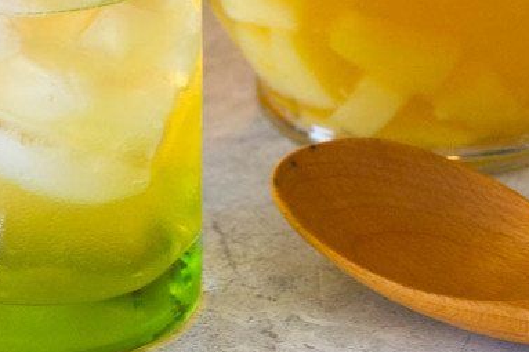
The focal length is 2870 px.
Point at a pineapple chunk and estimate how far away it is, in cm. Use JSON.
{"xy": [394, 53], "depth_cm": 74.8}
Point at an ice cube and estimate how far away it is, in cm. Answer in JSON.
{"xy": [60, 169], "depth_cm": 66.6}
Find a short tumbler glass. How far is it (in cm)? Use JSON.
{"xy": [33, 120], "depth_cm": 66.5}
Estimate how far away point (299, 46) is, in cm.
76.0
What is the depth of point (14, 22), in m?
0.66
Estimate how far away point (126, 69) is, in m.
0.67
